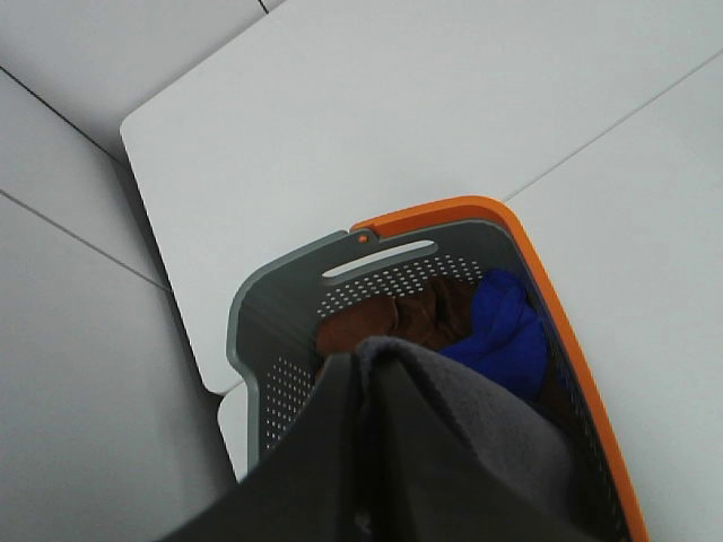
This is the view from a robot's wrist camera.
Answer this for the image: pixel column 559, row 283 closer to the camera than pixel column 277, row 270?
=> No
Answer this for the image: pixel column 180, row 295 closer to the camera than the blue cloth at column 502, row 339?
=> No
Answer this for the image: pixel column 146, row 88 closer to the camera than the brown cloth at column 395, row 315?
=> No
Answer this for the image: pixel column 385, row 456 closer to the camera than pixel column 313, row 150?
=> Yes
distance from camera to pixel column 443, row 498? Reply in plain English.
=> Judging by eye, pixel column 443, row 498 is 6.7 cm from the camera.
